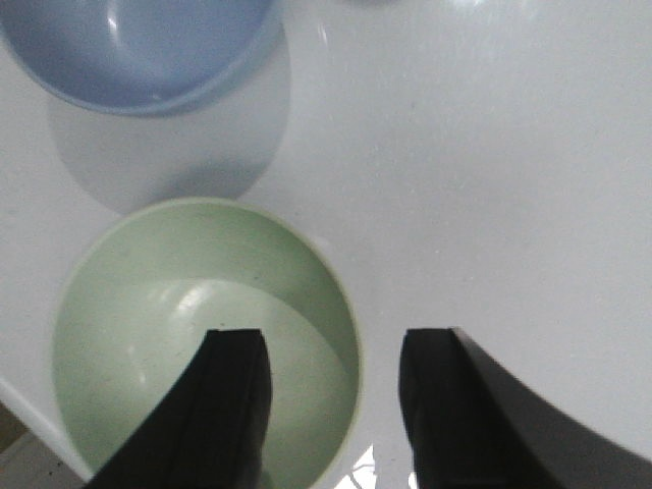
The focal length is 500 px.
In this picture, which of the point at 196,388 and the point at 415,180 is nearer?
the point at 196,388

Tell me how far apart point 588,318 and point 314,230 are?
0.449ft

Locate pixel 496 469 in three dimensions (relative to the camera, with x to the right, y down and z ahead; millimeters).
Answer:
(25, 34, 73)

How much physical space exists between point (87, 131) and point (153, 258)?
90mm

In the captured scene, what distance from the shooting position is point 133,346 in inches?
9.36

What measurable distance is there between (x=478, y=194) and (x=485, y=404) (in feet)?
0.577

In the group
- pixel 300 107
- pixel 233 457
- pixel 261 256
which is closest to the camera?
pixel 233 457

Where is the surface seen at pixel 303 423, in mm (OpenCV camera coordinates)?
(-9, 84, 222)

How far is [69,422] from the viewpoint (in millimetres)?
205

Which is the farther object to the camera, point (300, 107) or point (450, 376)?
point (300, 107)

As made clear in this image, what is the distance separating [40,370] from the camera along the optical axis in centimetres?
27.0

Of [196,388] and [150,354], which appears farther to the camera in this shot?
[150,354]

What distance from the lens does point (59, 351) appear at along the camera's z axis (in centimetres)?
20.7

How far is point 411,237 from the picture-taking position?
0.818ft

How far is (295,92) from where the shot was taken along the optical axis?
0.845ft

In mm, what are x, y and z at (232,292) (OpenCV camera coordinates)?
(-46, 31, 258)

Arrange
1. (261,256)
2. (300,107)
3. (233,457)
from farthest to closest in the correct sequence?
(300,107)
(261,256)
(233,457)

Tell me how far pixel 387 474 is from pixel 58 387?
0.155m

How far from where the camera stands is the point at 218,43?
26.2 centimetres

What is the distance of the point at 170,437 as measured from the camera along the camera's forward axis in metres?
0.079

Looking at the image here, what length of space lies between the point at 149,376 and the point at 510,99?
21.9 centimetres

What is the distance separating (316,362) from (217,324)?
55 mm

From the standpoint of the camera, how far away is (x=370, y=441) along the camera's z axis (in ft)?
0.814
